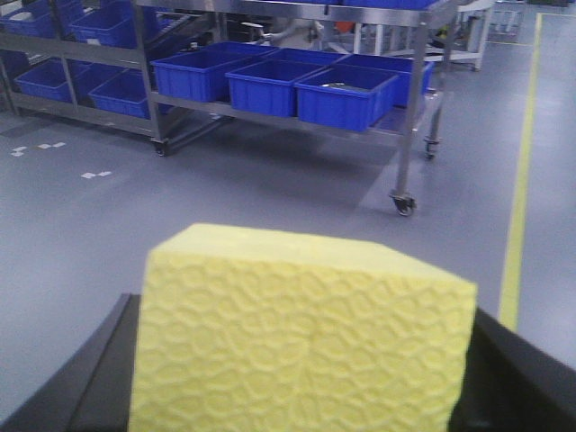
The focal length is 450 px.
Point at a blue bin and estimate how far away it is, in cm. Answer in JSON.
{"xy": [353, 108], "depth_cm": 182.7}
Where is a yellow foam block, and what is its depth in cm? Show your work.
Location: (271, 330)
Edges: (138, 325), (464, 356)
Apparent span = √((464 − 138)² + (356 − 325)²) = 327 px
True span ≈ 5.5 cm
Depth = focal length × true span / apparent span = 450 × 5.5 / 327 = 7.6 cm
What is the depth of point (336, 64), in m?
2.260
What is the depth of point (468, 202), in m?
2.133
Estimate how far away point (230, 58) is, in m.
2.504
